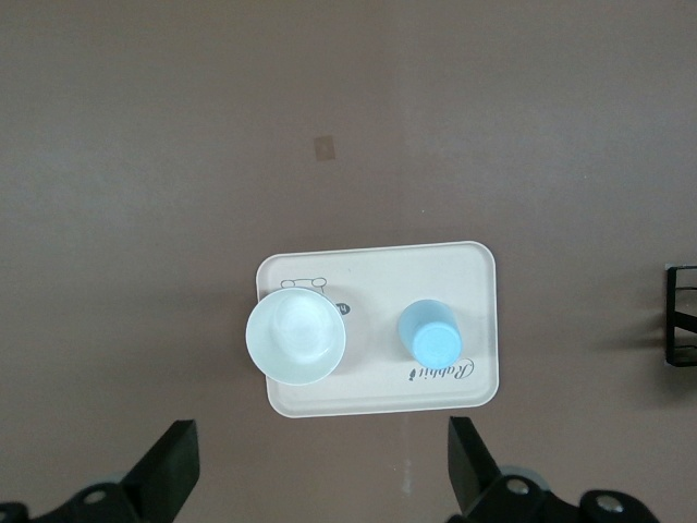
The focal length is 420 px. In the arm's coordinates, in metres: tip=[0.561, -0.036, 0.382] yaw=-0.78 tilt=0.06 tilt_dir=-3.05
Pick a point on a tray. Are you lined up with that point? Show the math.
Tray: at (371, 283)
Going straight down, the gripper lands at: (355, 275)
Error right in the image: about 0.022 m
Error up in the image: about -0.011 m
Image right, in the arm's axes = (cos(yaw), sin(yaw)) = (cos(-0.78), sin(-0.78)) = (0.711, -0.703)
Image up, in the arm's axes = (-sin(yaw), cos(yaw)) = (0.703, 0.711)
Move = error right * image right + error up * image up = 0.022 * (0.711, -0.703) + (-0.011) * (0.703, 0.711) = (0.008, -0.023) m
Goal = tip + move = (0.561, -0.036) + (0.008, -0.023) = (0.569, -0.059) m
Length of the move = sqrt(0.008^2 + (-0.023)^2) = 0.024 m
Lined up (within 0.02 m)? 0.024 >= 0.02, so no
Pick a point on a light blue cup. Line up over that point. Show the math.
Light blue cup: at (429, 335)
Going straight down, the gripper lands at: (355, 275)
Error right in the image: about 0.084 m
Error up in the image: about -0.053 m
Image right, in the arm's axes = (cos(yaw), sin(yaw)) = (cos(-0.78), sin(-0.78)) = (0.711, -0.703)
Image up, in the arm's axes = (-sin(yaw), cos(yaw)) = (0.703, 0.711)
Move = error right * image right + error up * image up = 0.084 * (0.711, -0.703) + (-0.053) * (0.703, 0.711) = (0.022, -0.097) m
Goal = tip + move = (0.561, -0.036) + (0.022, -0.097) = (0.583, -0.133) m
Length of the move = sqrt(0.022^2 + (-0.097)^2) = 0.099 m
Lined up already (within 0.02 m)? 0.099 >= 0.02, so no
